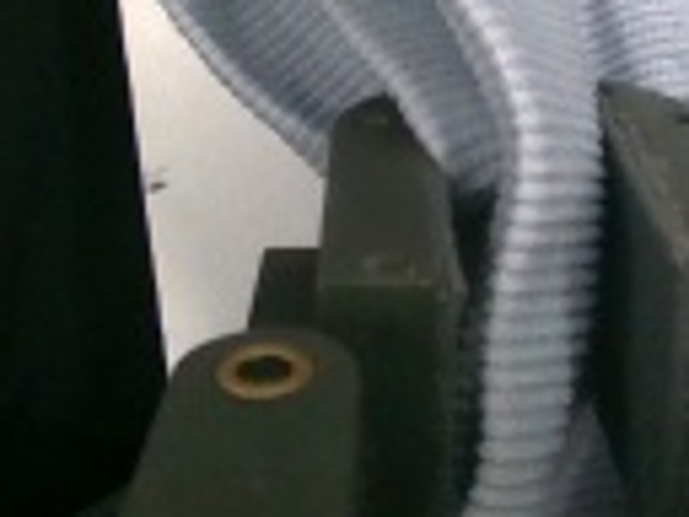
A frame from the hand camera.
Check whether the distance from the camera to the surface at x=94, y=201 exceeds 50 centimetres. no
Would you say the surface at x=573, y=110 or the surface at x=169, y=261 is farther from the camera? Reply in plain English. That would be the surface at x=169, y=261.
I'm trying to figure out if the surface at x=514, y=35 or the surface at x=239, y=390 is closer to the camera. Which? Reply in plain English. It's the surface at x=239, y=390.
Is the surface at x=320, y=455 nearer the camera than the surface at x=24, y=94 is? yes
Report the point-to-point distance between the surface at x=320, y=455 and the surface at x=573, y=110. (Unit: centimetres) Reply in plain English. Just about 4.0 centimetres.
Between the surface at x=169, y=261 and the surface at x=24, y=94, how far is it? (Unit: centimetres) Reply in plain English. Roughly 11.7 centimetres in a straight line.
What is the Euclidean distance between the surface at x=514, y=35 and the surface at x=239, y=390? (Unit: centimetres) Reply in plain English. approx 3.8 centimetres
